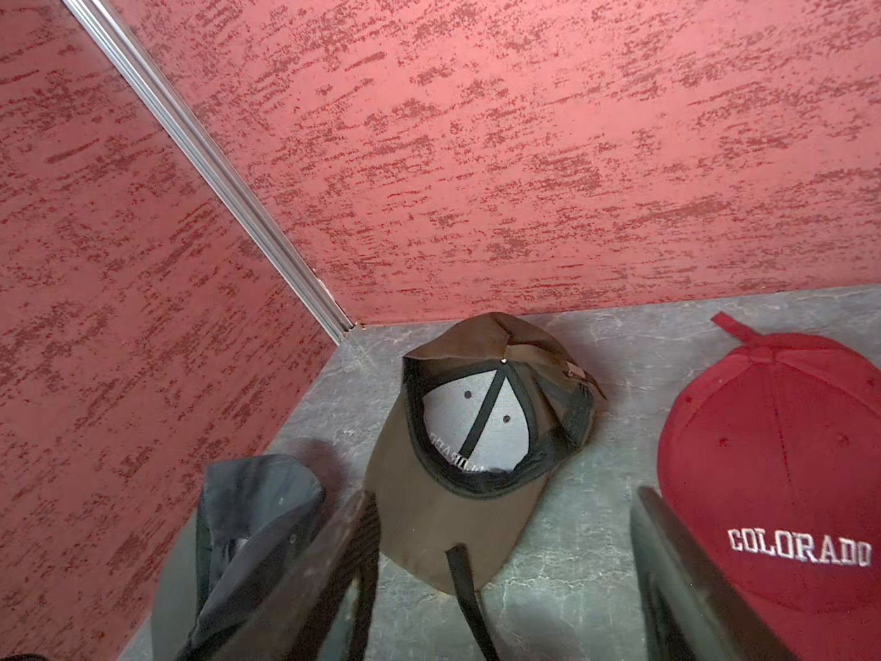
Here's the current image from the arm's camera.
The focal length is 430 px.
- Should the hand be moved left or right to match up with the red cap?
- right
